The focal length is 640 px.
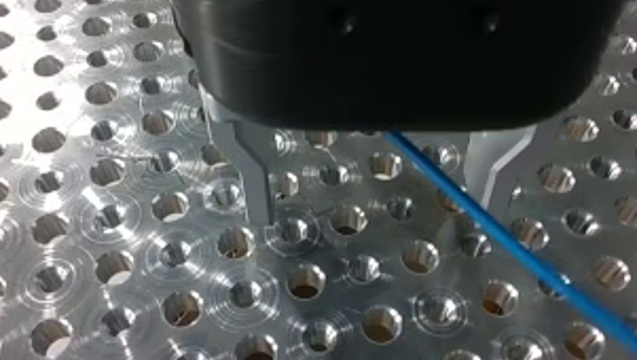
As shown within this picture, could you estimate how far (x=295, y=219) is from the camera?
16.1 centimetres

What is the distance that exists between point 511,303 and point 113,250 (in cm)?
9.6

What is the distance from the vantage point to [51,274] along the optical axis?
15.3 centimetres

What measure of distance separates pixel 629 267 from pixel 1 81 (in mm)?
176

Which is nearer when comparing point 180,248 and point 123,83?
point 180,248

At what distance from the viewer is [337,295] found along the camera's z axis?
0.150m

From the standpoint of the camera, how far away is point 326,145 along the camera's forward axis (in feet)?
0.575

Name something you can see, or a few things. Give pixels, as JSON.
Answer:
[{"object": "blue cable", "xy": [549, 274]}]

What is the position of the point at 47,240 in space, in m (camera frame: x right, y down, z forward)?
(-0.066, 0.015, 0.158)

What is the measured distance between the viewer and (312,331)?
0.146 m

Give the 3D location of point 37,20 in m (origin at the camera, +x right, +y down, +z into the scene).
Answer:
(-0.088, -0.050, 0.202)

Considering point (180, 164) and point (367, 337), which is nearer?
point (367, 337)

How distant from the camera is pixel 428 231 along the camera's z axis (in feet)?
0.523

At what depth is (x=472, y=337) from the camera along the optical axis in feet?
0.472

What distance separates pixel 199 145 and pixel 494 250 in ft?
0.268

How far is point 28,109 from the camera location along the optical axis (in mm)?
181

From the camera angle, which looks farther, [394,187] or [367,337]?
[394,187]
